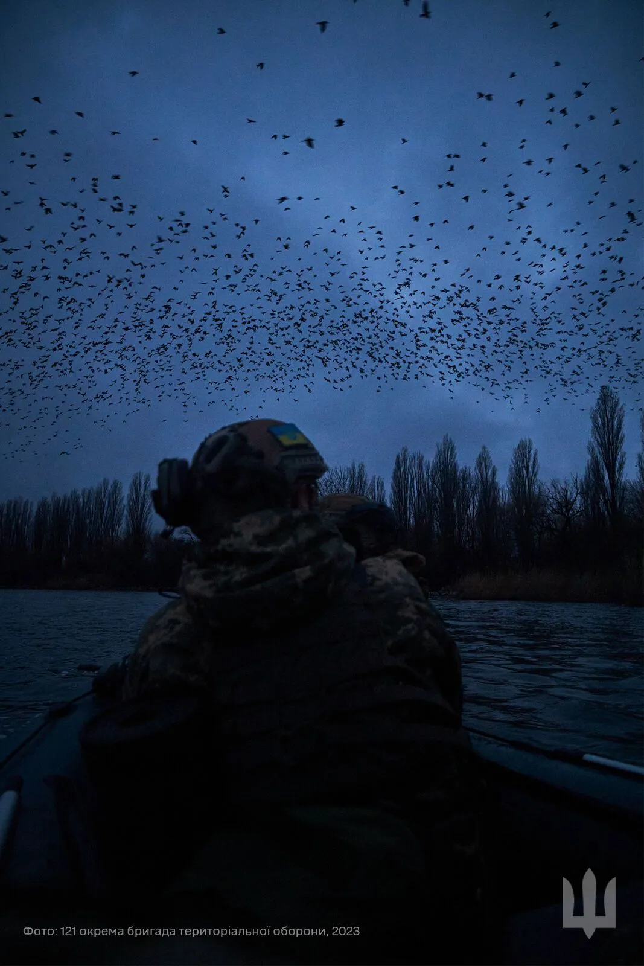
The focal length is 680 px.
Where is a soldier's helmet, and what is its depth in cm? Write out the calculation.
Position in the image: (236, 473)
Edges: (156, 506), (312, 444)
Size in the image = sqrt((312 - 156)**2 + (506 - 444)**2) = 168 px
Physical size ~ 30.0 cm
Depth = focal length * physical size / size in the image = 680 * 30.0 / 168 = 121.4 cm
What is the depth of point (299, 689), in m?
1.051
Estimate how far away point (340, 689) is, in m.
1.050
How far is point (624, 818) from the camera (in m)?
1.474
